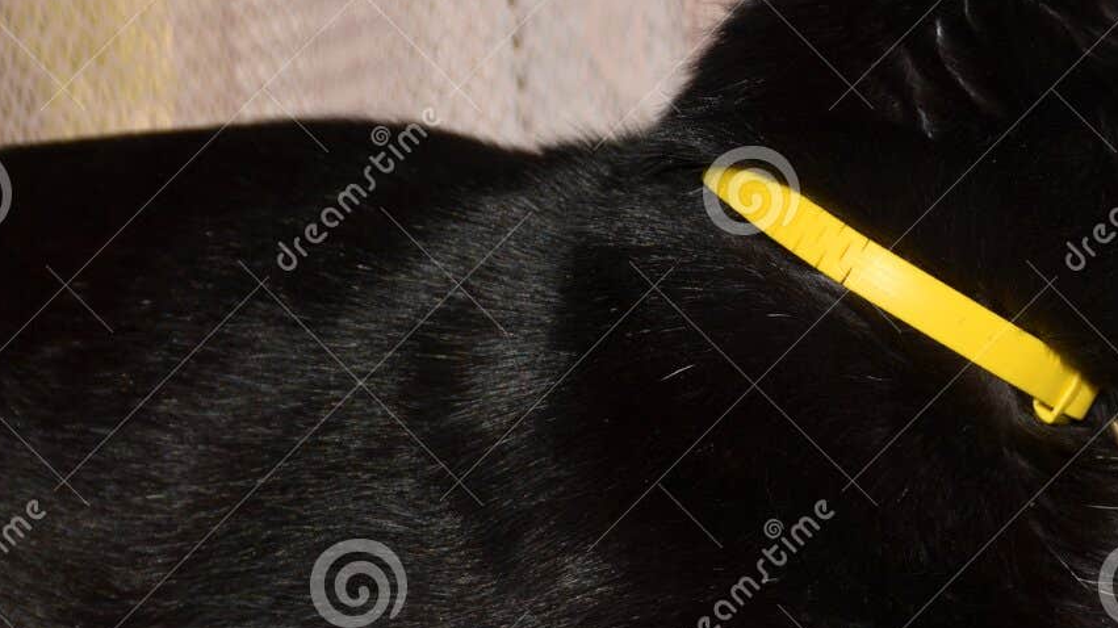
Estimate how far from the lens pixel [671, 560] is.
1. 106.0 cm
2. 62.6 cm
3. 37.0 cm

2. 62.6 cm

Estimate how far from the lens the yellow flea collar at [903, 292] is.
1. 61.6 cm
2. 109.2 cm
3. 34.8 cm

1. 61.6 cm

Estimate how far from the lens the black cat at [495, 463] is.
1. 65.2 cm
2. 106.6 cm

1. 65.2 cm

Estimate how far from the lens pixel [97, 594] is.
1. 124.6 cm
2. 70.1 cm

2. 70.1 cm

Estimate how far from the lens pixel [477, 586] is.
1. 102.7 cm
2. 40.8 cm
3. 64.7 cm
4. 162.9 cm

3. 64.7 cm

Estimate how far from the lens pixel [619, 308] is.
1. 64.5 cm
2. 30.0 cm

1. 64.5 cm

